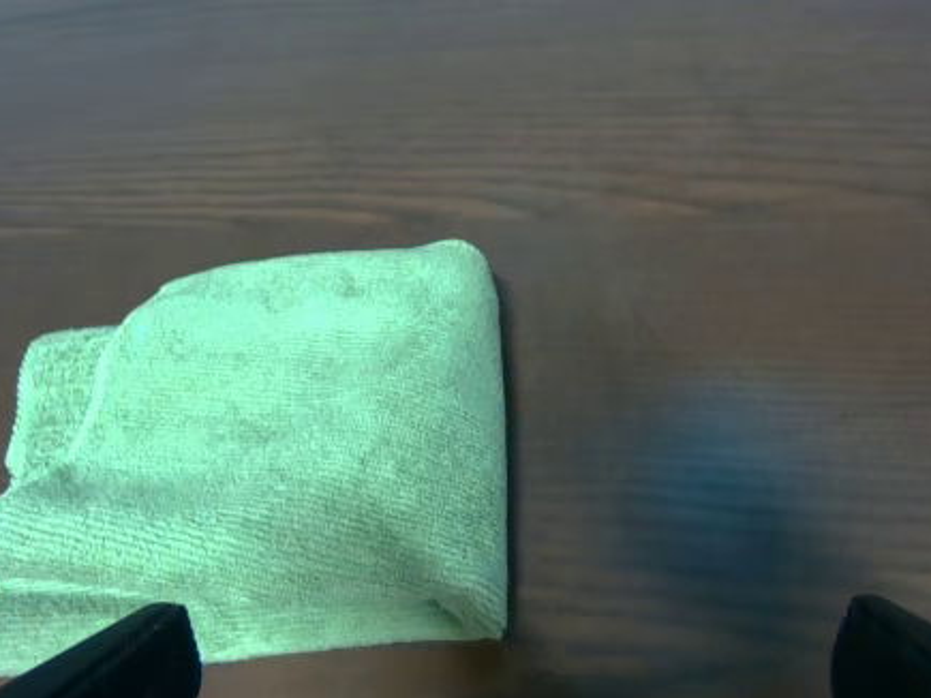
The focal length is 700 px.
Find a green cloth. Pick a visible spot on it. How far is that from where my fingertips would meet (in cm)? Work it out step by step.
Where the fingertips would meet: at (496, 632), depth ≈ 9.5 cm
Green cloth: at (255, 452), depth ≈ 19.2 cm
Ahead = object depth - fingertip depth = 19.2 - 9.5 = 9.7 cm
Right of the fingertips ≈ -6.8 cm
Down from the fingertips ≈ -1.5 cm
Distance = √(ahead² + right² + down²) = √(9.7² + (-6.8)² + (-1.5)²) = 11.9 cm
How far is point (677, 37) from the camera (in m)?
0.36
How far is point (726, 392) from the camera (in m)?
0.23
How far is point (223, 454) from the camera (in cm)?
19.4
